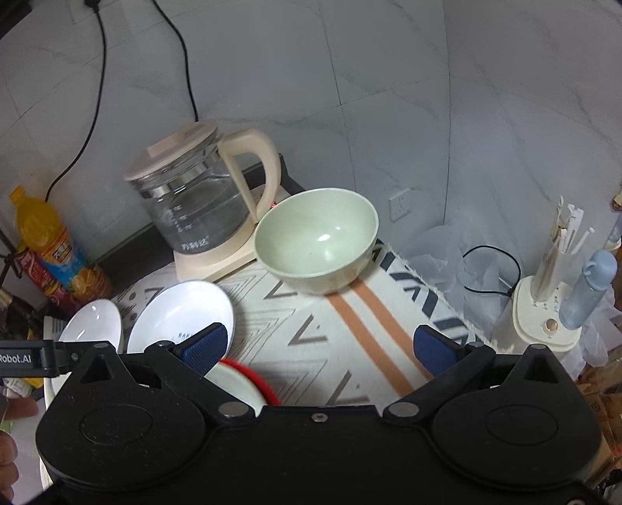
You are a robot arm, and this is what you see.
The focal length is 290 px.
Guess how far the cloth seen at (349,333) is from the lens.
~30.9 cm.

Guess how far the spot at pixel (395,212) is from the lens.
~85.7 cm.

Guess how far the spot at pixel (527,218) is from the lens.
~68.1 cm.

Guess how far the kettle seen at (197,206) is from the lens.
~33.5 cm.

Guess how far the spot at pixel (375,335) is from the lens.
~30.1 cm.

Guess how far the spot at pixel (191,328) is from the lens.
~35.2 cm.

